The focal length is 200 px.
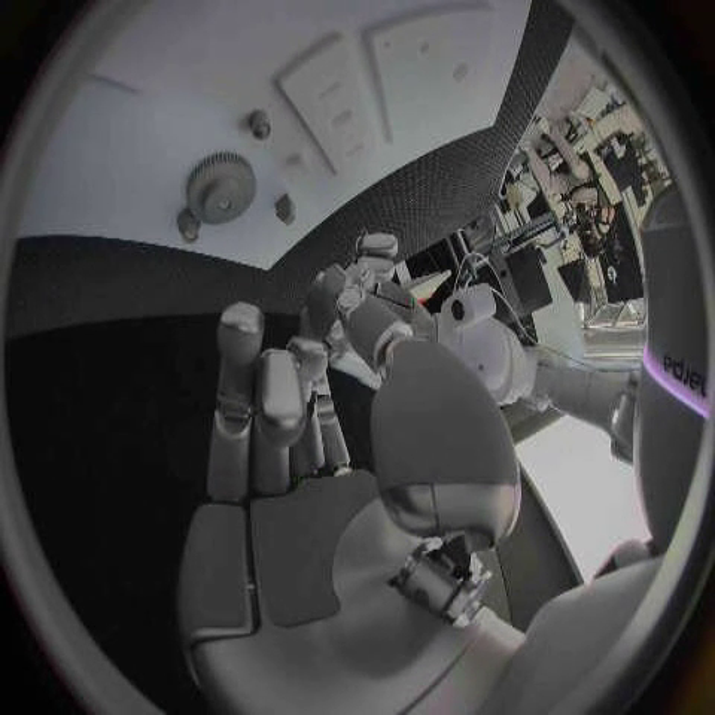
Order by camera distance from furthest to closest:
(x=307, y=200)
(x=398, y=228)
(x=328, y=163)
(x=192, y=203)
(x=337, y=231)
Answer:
(x=398, y=228), (x=337, y=231), (x=307, y=200), (x=328, y=163), (x=192, y=203)

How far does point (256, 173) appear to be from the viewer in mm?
139

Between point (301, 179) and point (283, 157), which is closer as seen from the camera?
point (283, 157)

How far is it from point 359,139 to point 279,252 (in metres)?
0.181

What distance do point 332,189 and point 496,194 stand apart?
45.3cm

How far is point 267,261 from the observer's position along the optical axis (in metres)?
0.283

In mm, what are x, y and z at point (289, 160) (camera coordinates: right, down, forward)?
(-56, -144, 145)

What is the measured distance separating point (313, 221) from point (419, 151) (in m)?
0.159

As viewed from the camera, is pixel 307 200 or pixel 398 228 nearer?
pixel 307 200

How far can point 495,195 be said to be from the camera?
0.373 meters

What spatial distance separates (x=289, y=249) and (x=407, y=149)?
0.662ft

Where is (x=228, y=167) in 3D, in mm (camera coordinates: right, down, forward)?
(-96, -118, 112)

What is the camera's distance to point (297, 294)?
490 mm

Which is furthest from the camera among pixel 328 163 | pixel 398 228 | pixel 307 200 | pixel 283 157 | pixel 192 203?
pixel 398 228

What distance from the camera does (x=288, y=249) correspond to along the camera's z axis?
0.284m

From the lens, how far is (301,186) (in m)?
0.183

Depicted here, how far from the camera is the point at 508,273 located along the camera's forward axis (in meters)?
0.908

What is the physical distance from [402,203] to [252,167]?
10.19 inches

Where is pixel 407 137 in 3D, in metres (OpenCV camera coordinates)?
(0.061, -0.192, 0.165)

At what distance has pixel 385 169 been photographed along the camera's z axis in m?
0.207

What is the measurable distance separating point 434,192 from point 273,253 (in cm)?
29.2

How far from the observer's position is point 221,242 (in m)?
0.189

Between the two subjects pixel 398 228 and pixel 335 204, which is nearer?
pixel 335 204
